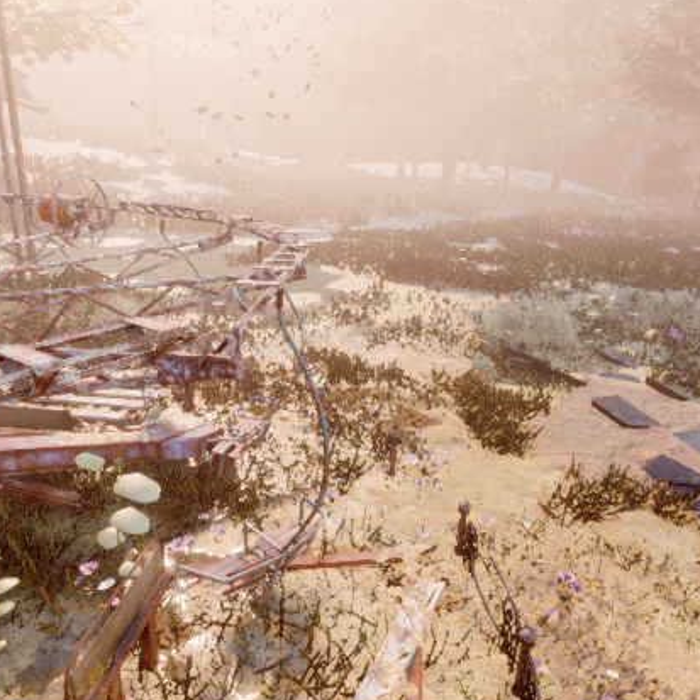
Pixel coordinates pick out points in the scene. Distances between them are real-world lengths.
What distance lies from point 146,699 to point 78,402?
558 centimetres

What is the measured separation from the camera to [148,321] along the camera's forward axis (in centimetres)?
228

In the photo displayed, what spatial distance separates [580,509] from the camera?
7.92 meters

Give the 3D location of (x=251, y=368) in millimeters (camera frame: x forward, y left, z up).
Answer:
(13147, 2359, -447)

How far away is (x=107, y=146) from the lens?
5076 centimetres

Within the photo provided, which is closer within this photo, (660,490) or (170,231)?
(660,490)

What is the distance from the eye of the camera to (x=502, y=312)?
665 inches

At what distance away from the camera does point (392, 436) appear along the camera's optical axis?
853 centimetres

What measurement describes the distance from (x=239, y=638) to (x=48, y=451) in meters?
3.31

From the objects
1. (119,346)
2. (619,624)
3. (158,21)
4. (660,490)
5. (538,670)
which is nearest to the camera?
(119,346)

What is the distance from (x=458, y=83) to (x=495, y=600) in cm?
5694

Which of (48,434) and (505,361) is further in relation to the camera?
(505,361)

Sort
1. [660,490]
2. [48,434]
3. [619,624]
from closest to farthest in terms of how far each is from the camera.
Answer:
[619,624] < [48,434] < [660,490]

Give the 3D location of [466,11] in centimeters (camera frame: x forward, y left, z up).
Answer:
(5202, -1141, 3295)

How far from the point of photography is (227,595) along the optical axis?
14.6ft

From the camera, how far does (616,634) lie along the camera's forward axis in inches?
229

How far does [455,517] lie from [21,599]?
5414 mm

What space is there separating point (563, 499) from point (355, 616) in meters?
3.69

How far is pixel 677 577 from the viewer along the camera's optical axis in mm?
6822

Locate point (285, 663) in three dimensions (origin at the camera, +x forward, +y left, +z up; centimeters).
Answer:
(547, 64, -312)

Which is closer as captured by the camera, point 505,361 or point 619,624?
point 619,624

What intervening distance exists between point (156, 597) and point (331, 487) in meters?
3.48

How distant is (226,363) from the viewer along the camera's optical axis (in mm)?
2720
